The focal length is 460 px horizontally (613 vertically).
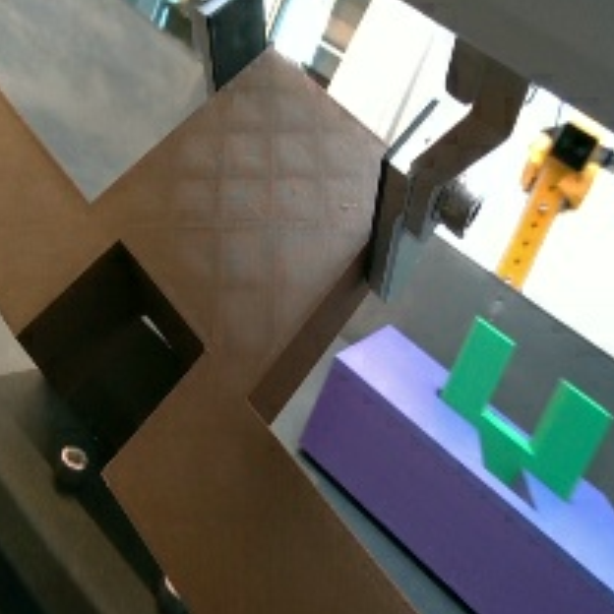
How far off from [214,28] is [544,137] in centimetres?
57.5

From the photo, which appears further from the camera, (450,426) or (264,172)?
(450,426)

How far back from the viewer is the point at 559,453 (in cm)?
33.8

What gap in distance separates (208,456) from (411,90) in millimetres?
621

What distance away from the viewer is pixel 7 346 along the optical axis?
20.6cm

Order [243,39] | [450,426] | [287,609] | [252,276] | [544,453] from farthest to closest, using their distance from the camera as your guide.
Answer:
[544,453] → [450,426] → [243,39] → [252,276] → [287,609]

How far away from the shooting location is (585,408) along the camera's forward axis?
33.2 cm

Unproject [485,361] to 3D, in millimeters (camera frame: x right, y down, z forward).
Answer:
(133, 30, 352)

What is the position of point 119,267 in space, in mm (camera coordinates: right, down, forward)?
(-51, -8, 123)

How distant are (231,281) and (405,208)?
45 millimetres

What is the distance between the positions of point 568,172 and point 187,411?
1.991ft

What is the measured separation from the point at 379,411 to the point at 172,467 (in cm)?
19.3

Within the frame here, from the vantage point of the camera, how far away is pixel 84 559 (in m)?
0.14

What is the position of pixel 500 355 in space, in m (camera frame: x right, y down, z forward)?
(0.143, 0.027, 0.348)

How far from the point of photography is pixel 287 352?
0.367 ft

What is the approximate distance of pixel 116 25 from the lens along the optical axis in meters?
0.46

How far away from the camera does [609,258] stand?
1224 millimetres

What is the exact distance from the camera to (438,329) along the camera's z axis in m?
0.56

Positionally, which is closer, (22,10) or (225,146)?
(225,146)

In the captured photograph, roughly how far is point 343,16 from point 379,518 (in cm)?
345.3

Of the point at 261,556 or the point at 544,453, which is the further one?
the point at 544,453

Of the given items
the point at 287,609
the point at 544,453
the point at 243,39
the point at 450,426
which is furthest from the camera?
the point at 544,453

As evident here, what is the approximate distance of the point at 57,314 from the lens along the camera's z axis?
0.372 ft
